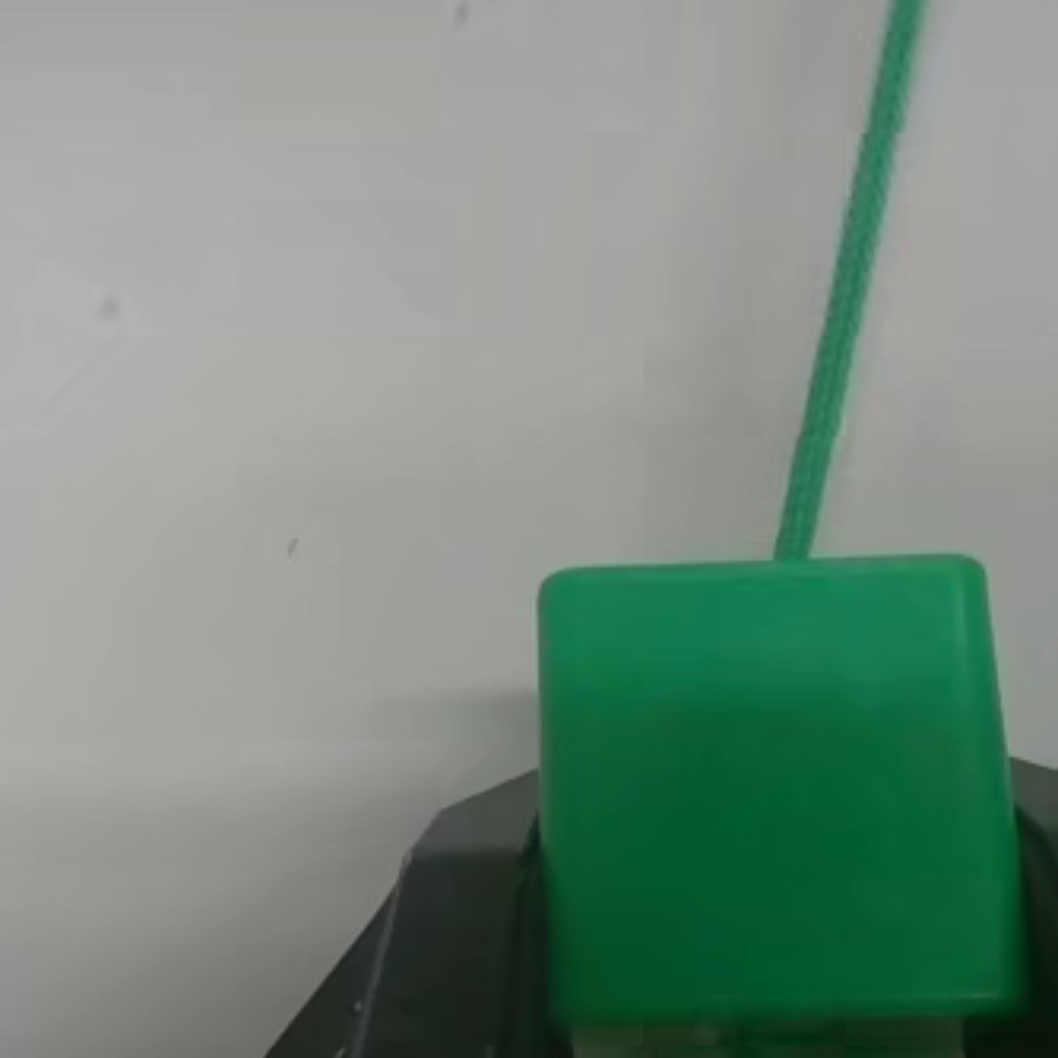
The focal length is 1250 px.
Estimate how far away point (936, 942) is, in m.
0.071
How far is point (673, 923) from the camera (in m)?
0.072
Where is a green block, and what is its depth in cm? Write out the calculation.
Location: (780, 825)
Endpoints: (544, 801), (1006, 784)
Size in the image = √((1006 − 544)² + (801 − 784)²) = 462 px
True size ≈ 2.7 cm
Distance from the camera = focal length × true size ÷ size in the image = 1250 × 2.7 ÷ 462 = 7.3 cm
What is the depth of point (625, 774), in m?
0.074
